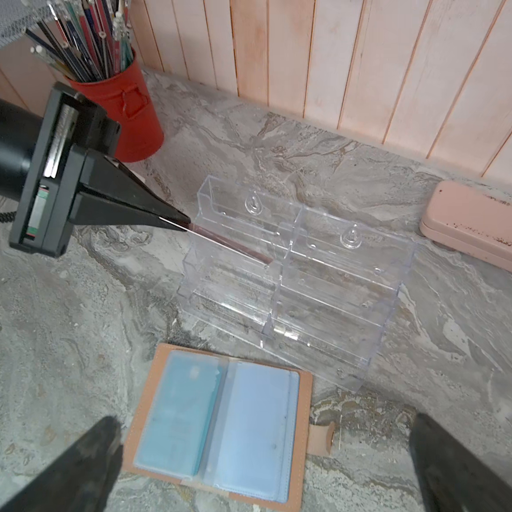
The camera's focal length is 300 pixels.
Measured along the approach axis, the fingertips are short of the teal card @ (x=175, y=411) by 0.127 meters.
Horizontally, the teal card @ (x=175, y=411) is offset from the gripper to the left.
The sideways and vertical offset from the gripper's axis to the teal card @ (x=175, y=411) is 0.086 meters to the left and 0.150 meters down.
